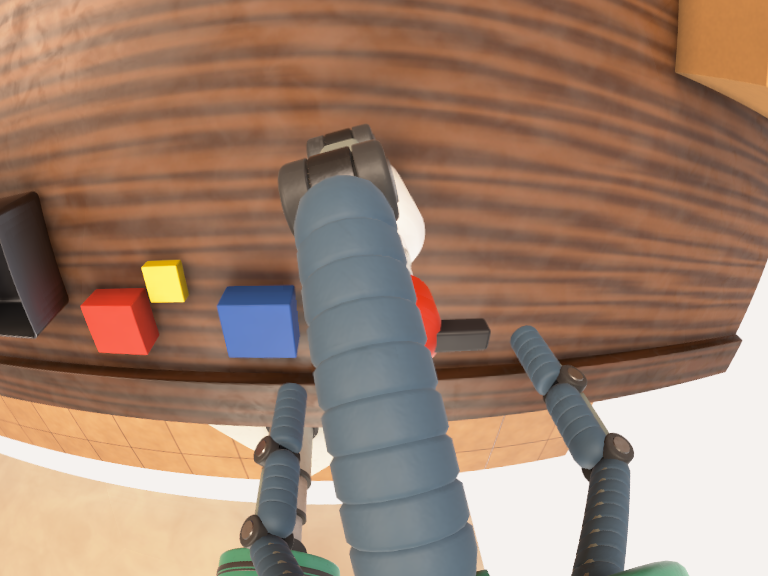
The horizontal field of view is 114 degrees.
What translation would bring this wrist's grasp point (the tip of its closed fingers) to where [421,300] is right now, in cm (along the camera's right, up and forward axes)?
(1.3, 0.4, -0.6)

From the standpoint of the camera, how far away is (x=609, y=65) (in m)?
0.337

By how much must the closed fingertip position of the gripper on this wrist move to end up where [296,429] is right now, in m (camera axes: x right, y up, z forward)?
(-0.045, -0.056, -0.007)

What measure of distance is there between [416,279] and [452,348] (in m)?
0.038

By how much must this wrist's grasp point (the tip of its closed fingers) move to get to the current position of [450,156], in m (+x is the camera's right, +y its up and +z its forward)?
(0.066, 0.148, 0.209)

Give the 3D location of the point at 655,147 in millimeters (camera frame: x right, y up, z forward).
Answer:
(351, 182, 388)

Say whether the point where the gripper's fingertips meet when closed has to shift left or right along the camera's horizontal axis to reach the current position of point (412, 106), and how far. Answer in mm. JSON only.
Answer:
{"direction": "right", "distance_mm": 25}

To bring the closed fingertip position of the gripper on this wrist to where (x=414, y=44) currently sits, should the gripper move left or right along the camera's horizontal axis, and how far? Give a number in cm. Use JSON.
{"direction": "right", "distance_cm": 2.6}

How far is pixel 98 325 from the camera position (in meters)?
0.396

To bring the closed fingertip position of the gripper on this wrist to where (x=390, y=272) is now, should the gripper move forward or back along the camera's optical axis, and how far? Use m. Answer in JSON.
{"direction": "back", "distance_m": 0.126}

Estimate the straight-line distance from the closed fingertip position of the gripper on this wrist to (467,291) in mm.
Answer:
310

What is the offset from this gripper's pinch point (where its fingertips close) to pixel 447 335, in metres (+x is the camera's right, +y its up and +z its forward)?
(0.025, -0.011, -0.006)

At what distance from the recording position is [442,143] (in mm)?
378

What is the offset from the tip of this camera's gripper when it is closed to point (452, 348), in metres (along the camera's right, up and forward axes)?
(0.028, -0.018, -0.002)

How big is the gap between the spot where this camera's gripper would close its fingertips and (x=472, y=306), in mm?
325

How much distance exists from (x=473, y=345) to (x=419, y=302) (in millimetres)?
33

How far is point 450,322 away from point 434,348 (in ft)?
0.048

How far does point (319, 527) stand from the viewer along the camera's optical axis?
204.1 cm

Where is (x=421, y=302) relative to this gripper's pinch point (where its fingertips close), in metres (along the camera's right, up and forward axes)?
(0.013, 0.004, -0.007)

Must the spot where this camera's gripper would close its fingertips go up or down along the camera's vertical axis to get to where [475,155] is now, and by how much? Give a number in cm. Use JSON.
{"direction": "up", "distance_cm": 15.1}
